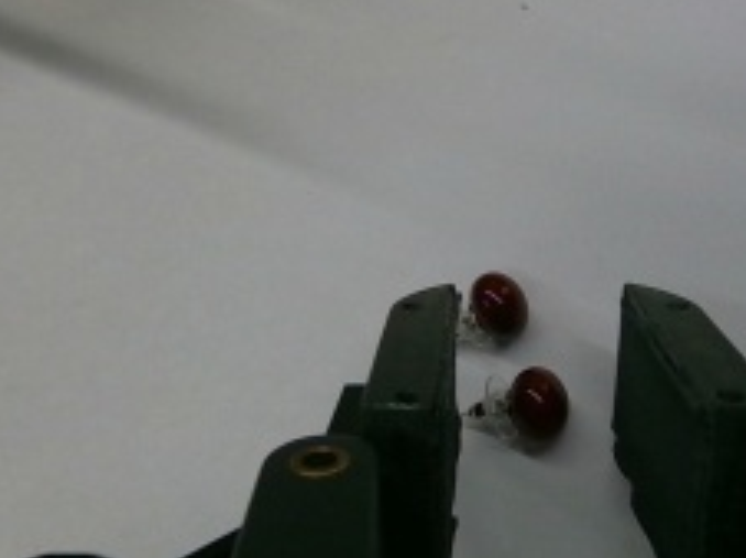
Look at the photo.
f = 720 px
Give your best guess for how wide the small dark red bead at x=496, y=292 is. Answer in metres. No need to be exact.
0.01 m
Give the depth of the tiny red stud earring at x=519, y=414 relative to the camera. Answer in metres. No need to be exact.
0.11 m
